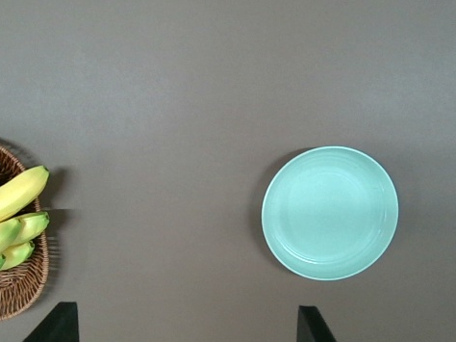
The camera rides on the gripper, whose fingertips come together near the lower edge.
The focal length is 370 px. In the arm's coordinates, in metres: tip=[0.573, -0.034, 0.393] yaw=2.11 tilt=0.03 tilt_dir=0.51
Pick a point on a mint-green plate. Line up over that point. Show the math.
Mint-green plate: pixel (331, 204)
Spot straight below the gripper: (205, 197)
Offset right in the image ≈ 0.188 m
Offset up in the image ≈ -0.016 m
Image right, in the arm's axes = (cos(yaw), sin(yaw)) = (cos(2.11), sin(2.11)) = (-0.513, 0.858)
Image up, in the arm's axes = (-sin(yaw), cos(yaw)) = (-0.858, -0.513)
Move = offset right × image right + offset up × image up = 0.188 × (-0.513, 0.858) + (-0.016) × (-0.858, -0.513) = (-0.083, 0.170) m
New position = tip + move = (0.573, -0.034) + (-0.083, 0.170) = (0.490, 0.136) m
Distance to move = √((-0.083)² + 0.170²) = 0.189 m
Lined up already (within 0.02 m)? 0.189 ≥ 0.02, so no
